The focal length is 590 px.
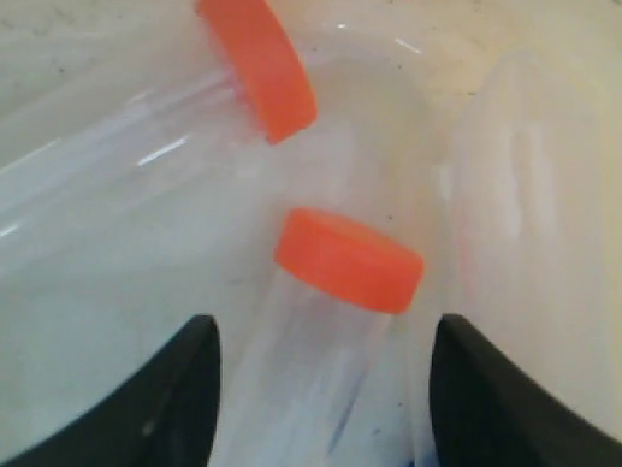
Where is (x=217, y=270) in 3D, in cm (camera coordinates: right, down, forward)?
(-2.3, 0.9, 15.0)

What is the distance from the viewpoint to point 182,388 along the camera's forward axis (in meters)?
0.090

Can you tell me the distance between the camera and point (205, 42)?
0.454 feet

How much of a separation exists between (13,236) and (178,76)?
5.3cm

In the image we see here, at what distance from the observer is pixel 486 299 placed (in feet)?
0.516

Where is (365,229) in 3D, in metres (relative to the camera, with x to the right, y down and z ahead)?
(0.014, -0.001, 0.150)

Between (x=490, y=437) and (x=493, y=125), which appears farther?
(x=493, y=125)

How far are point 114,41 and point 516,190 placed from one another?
0.105 m

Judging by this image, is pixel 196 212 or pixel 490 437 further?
pixel 196 212

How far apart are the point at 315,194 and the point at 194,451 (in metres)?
0.071

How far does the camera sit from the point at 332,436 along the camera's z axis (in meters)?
0.164

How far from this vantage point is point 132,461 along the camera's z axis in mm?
70

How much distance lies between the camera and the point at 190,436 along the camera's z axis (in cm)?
9.7

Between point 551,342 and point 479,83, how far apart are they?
73mm

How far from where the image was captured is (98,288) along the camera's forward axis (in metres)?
0.147

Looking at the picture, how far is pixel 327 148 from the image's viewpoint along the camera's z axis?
14.8cm

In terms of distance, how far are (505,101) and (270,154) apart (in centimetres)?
6.3

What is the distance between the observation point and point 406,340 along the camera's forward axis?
16.0 cm

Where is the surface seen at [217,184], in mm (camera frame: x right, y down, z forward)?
(-23, -12, 146)

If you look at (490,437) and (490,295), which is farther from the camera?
(490,295)

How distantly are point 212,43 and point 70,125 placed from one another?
3.8 cm
